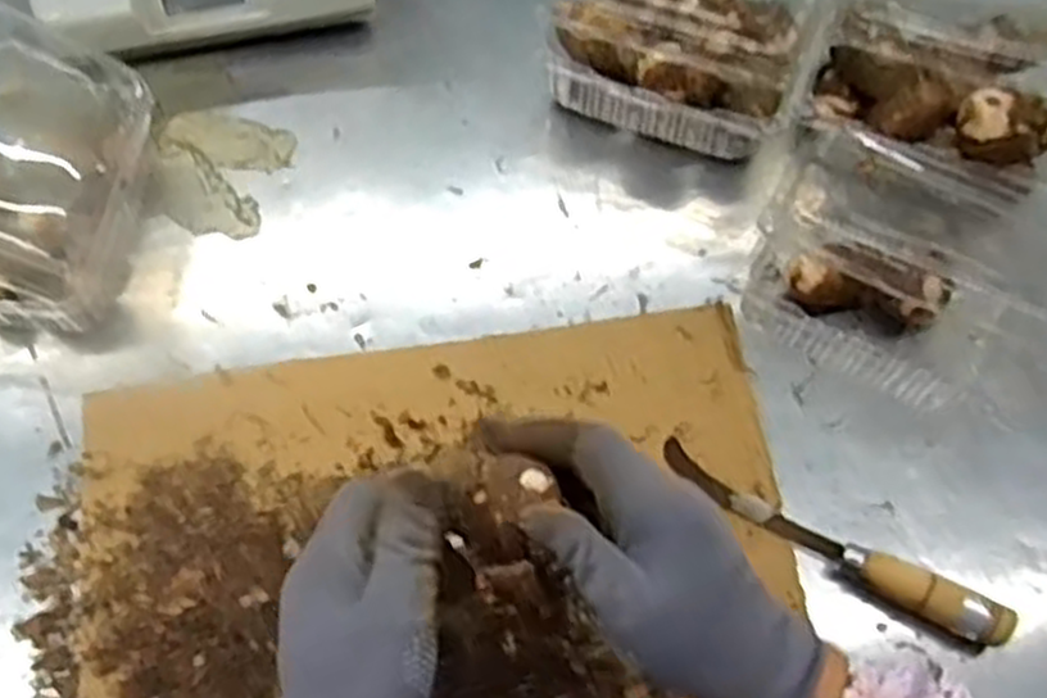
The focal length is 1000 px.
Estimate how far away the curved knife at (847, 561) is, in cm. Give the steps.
Edge pixels: (665, 461), (1011, 638)
Physical size across the view ≈ 21.8 cm
Size in the image = √((1011 − 665)² + (638 − 461)²) = 389 px
Distance = focal length × physical size ÷ size in the image = 1000 × 21.8 ÷ 389 = 56.0 cm
